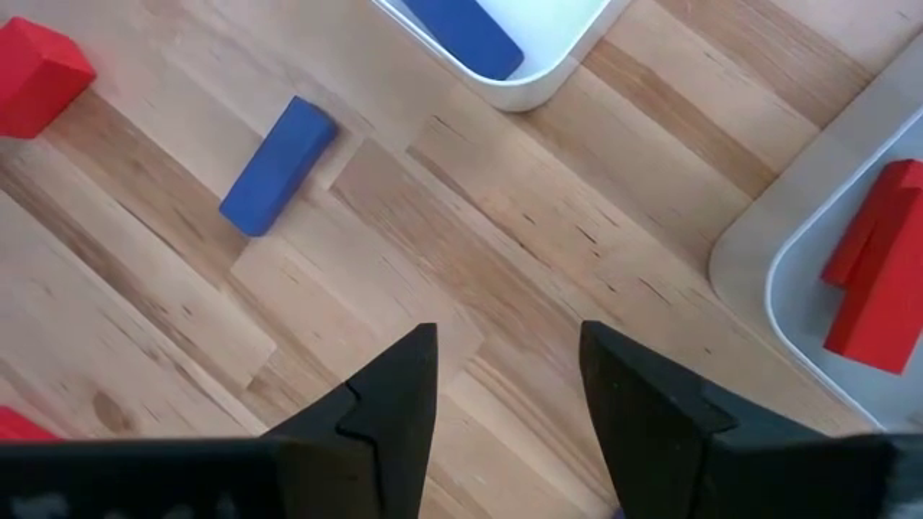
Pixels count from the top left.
(1) Compared with the left side of the image, does the right side show less or more of the solid red block at pixel (876,326)?
Solution: more
(2) If this photo were cut into a left photo and a right photo, which one, right or left, would the solid red block at pixel (876,326) mostly be missing from?
Solution: left
